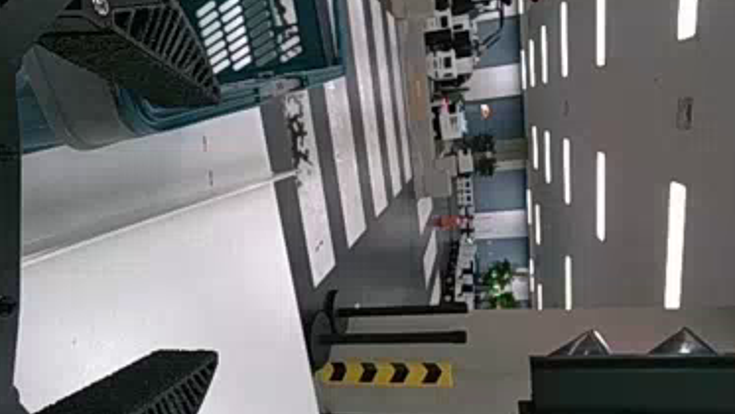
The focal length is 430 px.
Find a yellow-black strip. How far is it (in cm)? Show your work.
Position in the image: (359, 373)
Edges: (322, 373), (452, 376)
Apparent span = sqrt((452 - 322)**2 + (376 - 373)**2) = 130 px
Physical span ~ 77.4 cm
Depth = focal length * physical span / apparent span = 430 * 77.4 / 130 = 256.0 cm
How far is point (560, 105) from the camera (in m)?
8.245
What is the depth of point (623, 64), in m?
4.799
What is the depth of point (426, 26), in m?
8.242
